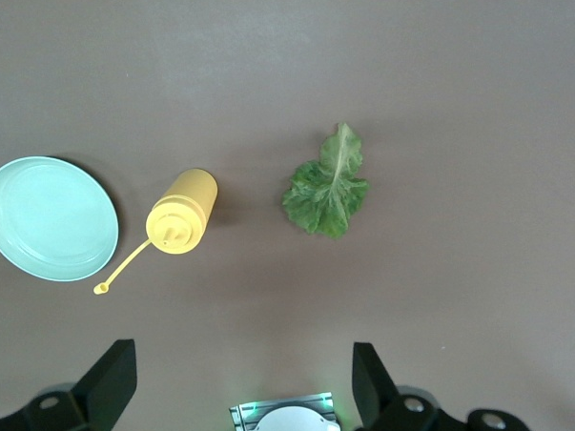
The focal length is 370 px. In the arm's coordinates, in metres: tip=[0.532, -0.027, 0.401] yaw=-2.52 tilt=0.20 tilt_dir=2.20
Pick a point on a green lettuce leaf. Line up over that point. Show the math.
Green lettuce leaf: at (329, 190)
Where the gripper would land: (261, 172)
Gap right in the image ~ 0.099 m
Gap up in the image ~ -0.024 m
Image right, in the arm's axes = (cos(yaw), sin(yaw)) = (cos(-2.52), sin(-2.52)) = (-0.813, -0.582)
Image up, in the arm's axes = (-sin(yaw), cos(yaw)) = (0.582, -0.813)
Move = gap right * image right + gap up * image up = 0.099 * (-0.813, -0.582) + (-0.024) * (0.582, -0.813) = (-0.094, -0.038) m
New position = tip + move = (0.532, -0.027) + (-0.094, -0.038) = (0.438, -0.065) m
Length of the move = sqrt((-0.094)**2 + (-0.038)**2) = 0.101 m
Lined up before the move (within 0.02 m)? 0.101 >= 0.02, so no
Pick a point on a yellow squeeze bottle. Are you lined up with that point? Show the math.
Yellow squeeze bottle: at (183, 211)
Where the gripper would land: (261, 172)
Gap right in the image ~ -0.082 m
Gap up in the image ~ -0.009 m
Image right, in the arm's axes = (cos(yaw), sin(yaw)) = (cos(-2.52), sin(-2.52)) = (-0.813, -0.582)
Image up, in the arm's axes = (-sin(yaw), cos(yaw)) = (0.582, -0.813)
Move = gap right * image right + gap up * image up = -0.082 * (-0.813, -0.582) + (-0.009) * (0.582, -0.813) = (0.061, 0.055) m
New position = tip + move = (0.532, -0.027) + (0.061, 0.055) = (0.593, 0.028) m
Length of the move = sqrt(0.061**2 + 0.055**2) = 0.082 m
Lined up (within 0.02 m)? 0.082 >= 0.02, so no
